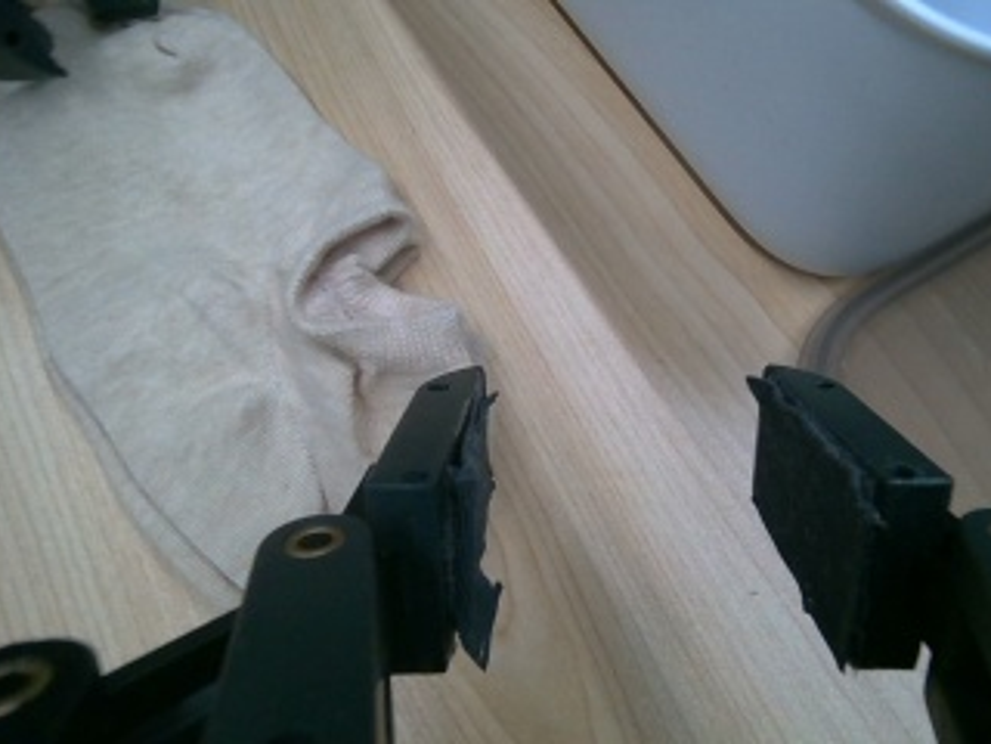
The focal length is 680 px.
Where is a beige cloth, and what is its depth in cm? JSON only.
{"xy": [202, 224], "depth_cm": 17.0}
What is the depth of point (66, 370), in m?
0.152
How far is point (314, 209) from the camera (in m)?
0.164
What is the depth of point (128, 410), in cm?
14.8
